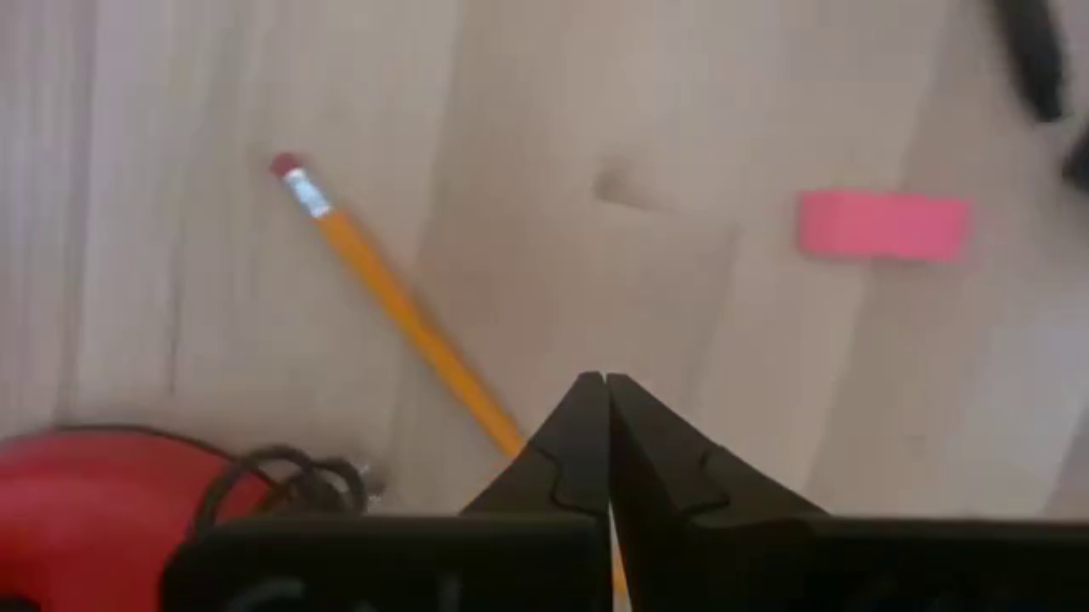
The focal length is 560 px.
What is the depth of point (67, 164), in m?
0.143
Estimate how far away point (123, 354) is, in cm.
15.1
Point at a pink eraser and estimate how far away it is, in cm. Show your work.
Location: (860, 223)
Edge pixels: (883, 255), (885, 194)
Size in the image = √((885 - 883)² + (255 - 194)²) = 61 px
True size ≈ 1.9 cm
Distance = focal length · true size / size in the image = 560 · 1.9 / 61 = 17.4 cm
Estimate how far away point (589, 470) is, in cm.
6.4
